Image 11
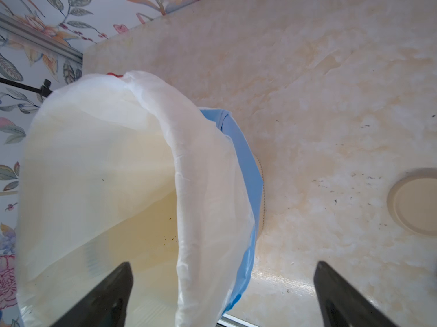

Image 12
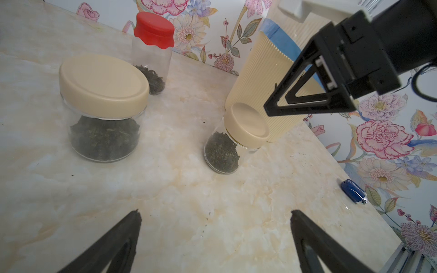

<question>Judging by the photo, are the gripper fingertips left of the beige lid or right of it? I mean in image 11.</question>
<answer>left</answer>
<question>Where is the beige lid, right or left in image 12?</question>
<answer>left</answer>
